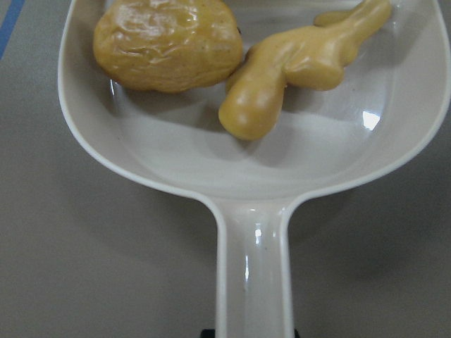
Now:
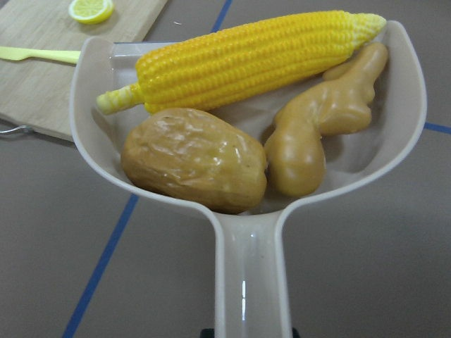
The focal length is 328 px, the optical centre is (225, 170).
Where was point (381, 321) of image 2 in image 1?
[364, 237]
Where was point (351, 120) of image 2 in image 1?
moved
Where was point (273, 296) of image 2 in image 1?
moved
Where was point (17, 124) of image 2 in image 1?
out of view
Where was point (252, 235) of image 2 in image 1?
moved
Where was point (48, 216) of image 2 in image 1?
out of view
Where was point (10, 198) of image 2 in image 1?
out of view
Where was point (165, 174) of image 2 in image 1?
moved
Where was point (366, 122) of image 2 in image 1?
moved
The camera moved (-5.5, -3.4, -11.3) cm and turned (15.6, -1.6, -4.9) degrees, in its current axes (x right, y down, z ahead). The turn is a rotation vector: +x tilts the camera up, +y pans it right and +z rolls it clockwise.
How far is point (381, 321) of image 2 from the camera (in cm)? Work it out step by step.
Same point in image 1: (364, 237)
Lens distortion: small
Without the rotation = (364, 237) rotated by (-15.6, 1.6, 4.9) degrees = (380, 354)
Parallax in y = 354 - 321 = 33 px
Pixels from centre = 354 - 170 = 184 px
Depth = (focal length · move down - pixels from centre · move ahead) / parallax = (328 · (-3.4) - 184 · (-11.3)) / 33 = (-1115.2 - (-2079.2)) / 33 = 964 / 33 = 29.2 cm
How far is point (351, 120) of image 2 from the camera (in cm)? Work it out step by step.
Same point in image 1: it moved, so can't triangulate
Estimated depth ≈ 20.2 cm
